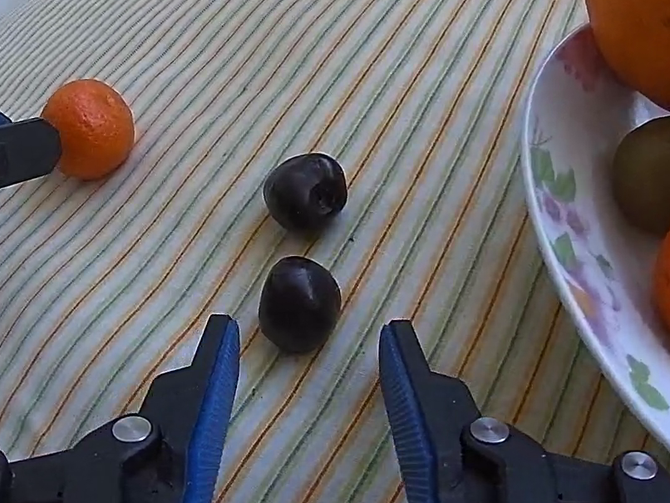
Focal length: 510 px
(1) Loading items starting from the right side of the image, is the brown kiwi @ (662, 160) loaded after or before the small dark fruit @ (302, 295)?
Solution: before
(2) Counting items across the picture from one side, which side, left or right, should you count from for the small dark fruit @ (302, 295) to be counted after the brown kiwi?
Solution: right
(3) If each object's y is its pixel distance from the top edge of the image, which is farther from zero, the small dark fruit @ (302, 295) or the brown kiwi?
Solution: the small dark fruit
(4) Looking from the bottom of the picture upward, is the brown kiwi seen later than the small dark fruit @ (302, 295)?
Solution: yes
